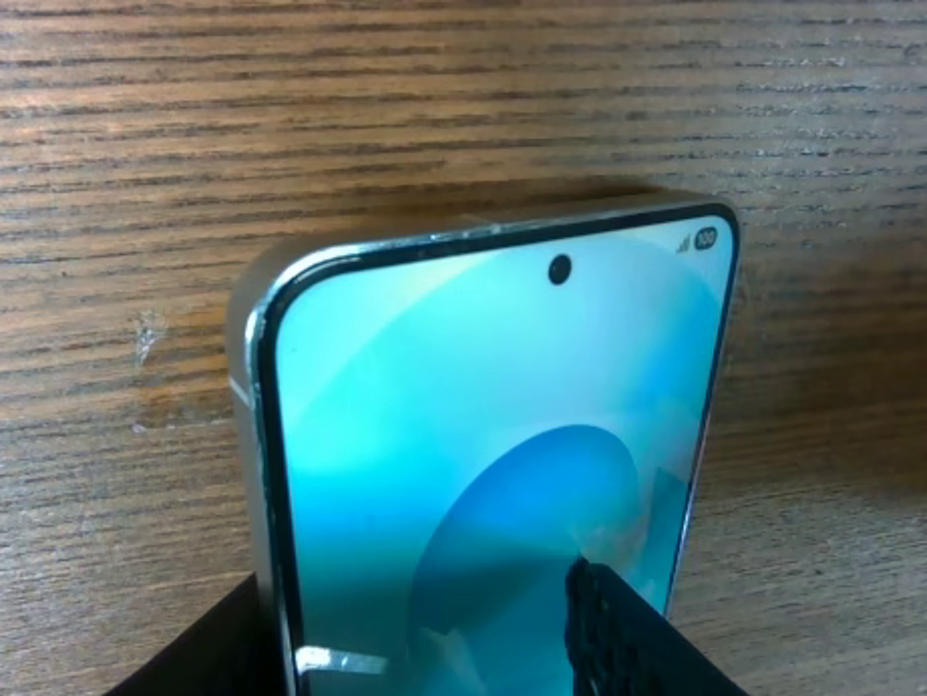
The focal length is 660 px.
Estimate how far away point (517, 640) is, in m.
0.095
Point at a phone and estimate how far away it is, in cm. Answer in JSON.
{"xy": [473, 359], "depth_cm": 7.7}
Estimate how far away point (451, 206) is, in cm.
8.6
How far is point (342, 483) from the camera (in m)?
0.077
